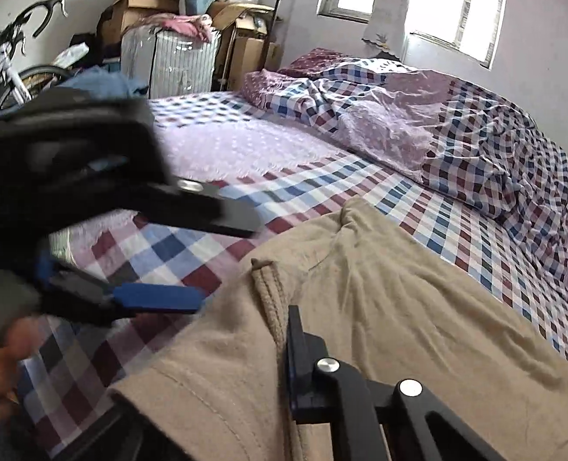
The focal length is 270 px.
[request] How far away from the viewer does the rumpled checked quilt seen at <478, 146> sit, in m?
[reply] 0.567 m
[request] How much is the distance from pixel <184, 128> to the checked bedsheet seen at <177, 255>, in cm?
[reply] 37.0 cm
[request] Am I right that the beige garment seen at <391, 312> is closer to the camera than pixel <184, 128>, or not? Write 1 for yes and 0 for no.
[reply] 1
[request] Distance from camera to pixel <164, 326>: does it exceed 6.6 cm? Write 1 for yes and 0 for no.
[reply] 1
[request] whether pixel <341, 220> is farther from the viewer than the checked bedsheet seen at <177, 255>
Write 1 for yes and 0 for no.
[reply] 1
